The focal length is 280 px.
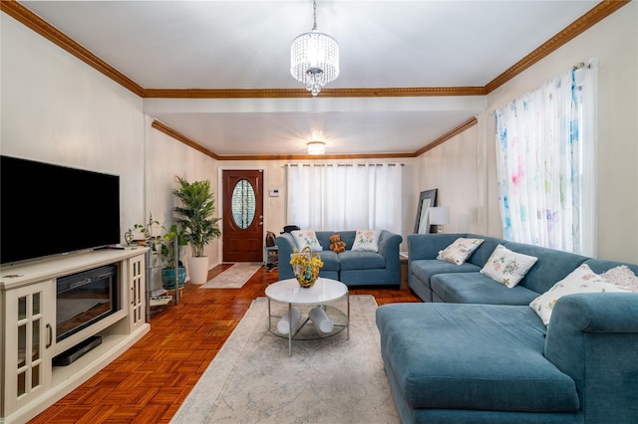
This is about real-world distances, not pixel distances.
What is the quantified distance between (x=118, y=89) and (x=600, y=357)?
440 cm

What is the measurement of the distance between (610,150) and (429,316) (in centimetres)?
185

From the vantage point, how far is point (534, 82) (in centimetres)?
282

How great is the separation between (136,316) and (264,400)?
64.8 inches

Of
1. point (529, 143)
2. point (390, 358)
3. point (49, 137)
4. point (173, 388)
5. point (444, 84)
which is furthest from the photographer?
point (444, 84)

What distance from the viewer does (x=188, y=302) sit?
12.1 feet

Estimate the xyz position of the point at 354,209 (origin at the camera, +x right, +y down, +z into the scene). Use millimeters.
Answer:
(789, -56, 6262)

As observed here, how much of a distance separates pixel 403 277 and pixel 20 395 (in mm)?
4070

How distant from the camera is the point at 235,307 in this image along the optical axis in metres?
3.49

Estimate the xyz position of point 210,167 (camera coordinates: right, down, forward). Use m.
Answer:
(-2.35, -0.96, 6.10)

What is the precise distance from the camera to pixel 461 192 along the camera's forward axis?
4.40m

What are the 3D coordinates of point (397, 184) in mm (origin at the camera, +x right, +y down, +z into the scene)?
(1737, -608, 6234)

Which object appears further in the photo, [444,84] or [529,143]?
[444,84]

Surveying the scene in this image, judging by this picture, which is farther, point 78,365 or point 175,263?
point 175,263

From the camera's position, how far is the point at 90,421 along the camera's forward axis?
5.32ft

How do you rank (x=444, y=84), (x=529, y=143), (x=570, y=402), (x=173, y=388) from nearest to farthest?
(x=570, y=402), (x=173, y=388), (x=529, y=143), (x=444, y=84)

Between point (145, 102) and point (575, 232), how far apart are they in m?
4.74

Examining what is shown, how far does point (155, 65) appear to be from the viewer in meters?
2.91

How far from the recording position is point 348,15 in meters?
2.15

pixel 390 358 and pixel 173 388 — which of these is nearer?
pixel 390 358

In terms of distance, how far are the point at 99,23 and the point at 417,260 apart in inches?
165

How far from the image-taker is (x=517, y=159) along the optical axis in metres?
2.98

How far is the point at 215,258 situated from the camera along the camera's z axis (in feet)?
20.4
